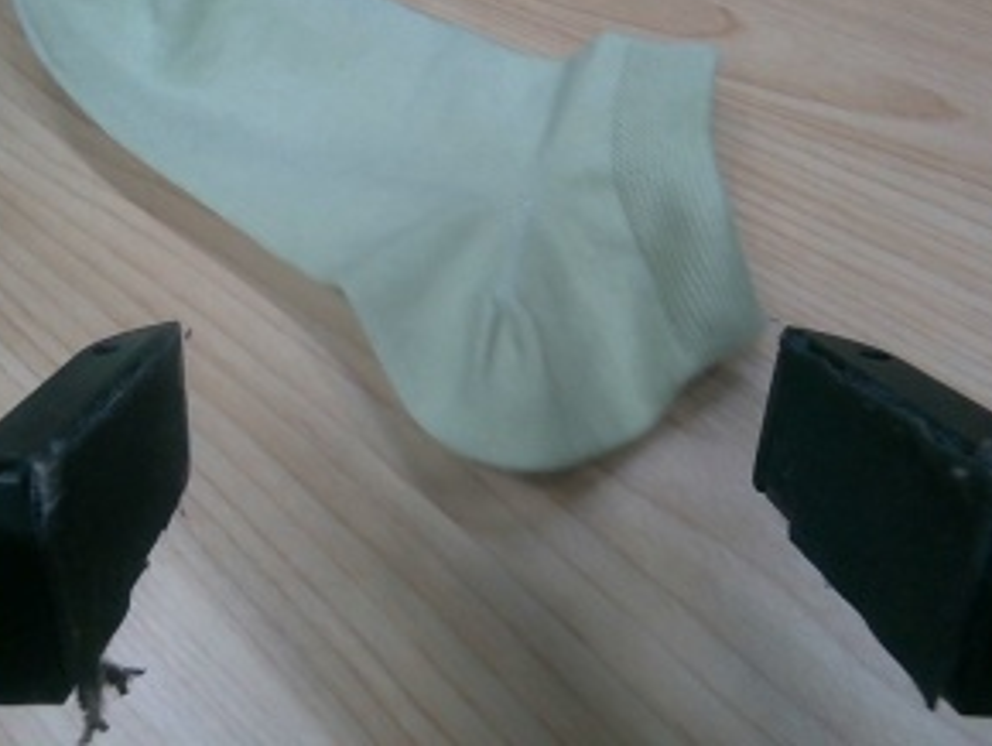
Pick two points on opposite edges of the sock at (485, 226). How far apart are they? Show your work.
True size ≈ 14.5 cm
Edge pixels: (104, 127), (750, 295)
Size in the image = √((750 - 104)² + (295 - 127)²) = 667 px
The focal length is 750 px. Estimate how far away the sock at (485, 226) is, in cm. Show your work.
Distance from the camera = focal length · true size / size in the image = 750 · 14.5 / 667 = 16.3 cm
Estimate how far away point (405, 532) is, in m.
0.136
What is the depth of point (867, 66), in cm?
17.0
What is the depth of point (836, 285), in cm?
14.7
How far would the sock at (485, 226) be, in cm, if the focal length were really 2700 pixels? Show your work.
Distance from the camera = focal length · true size / size in the image = 2700 · 14.5 / 667 = 58.7 cm
